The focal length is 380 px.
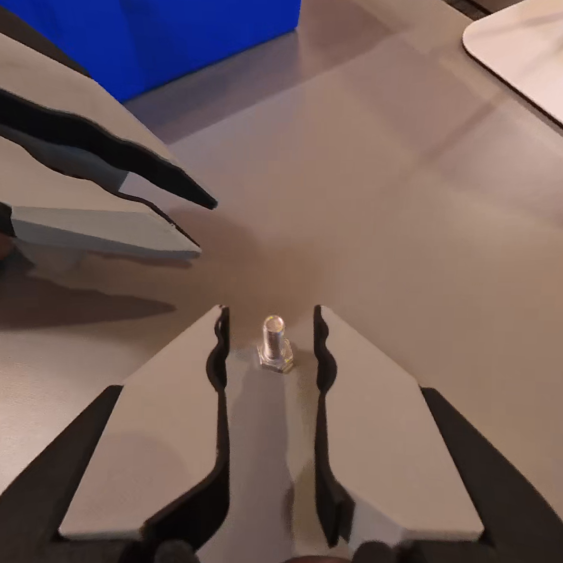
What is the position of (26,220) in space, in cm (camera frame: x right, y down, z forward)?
(-8.3, -1.8, 12.8)

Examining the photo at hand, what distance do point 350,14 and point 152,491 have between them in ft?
1.293

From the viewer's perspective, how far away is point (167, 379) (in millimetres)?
92

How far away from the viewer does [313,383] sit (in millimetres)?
186

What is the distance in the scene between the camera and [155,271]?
0.727 ft

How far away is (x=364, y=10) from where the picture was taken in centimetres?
36.0

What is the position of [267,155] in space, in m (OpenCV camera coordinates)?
(-0.009, -0.079, 0.271)

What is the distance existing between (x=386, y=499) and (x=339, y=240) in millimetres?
183

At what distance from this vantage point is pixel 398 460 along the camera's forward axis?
0.070 m

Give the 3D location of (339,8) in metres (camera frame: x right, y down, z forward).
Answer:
(0.047, -0.219, 0.363)

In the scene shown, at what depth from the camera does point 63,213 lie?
13.3cm

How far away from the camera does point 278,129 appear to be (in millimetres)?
285

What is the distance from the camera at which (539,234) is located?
23.7cm

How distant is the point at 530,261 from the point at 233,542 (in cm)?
21.9

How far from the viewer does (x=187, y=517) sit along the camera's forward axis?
2.40 inches
